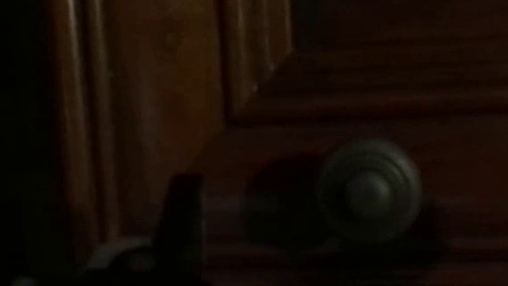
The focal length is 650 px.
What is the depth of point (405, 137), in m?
0.191
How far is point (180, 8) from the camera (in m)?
0.193
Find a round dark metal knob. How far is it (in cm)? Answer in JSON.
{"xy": [367, 176], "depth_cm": 16.6}
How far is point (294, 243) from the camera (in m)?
0.197
